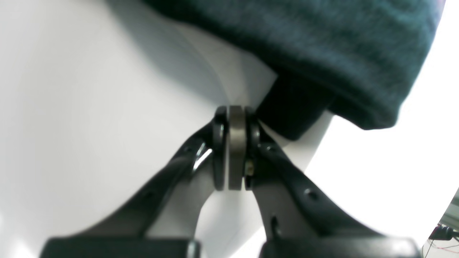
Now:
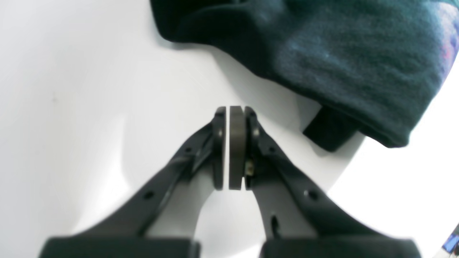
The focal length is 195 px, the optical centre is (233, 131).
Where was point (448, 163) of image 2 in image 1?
[435, 143]
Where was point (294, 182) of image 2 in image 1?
on the gripper
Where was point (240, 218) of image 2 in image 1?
hidden
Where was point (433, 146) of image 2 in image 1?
[420, 123]
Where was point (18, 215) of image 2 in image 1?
out of view
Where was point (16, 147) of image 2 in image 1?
out of view
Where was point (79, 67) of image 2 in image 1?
out of view
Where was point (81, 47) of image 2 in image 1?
out of view
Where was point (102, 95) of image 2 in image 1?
out of view
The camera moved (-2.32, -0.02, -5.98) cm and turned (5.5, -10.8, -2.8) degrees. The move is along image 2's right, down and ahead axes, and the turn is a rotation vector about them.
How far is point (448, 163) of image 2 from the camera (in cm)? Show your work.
In image 1: (435, 143)
Lens distortion: too large to triangulate
Depth by eye ≈ 16.0 cm
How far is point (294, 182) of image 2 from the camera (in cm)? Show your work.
In image 1: it moves with the camera, so can't triangulate
Depth by eye ≈ 6.7 cm
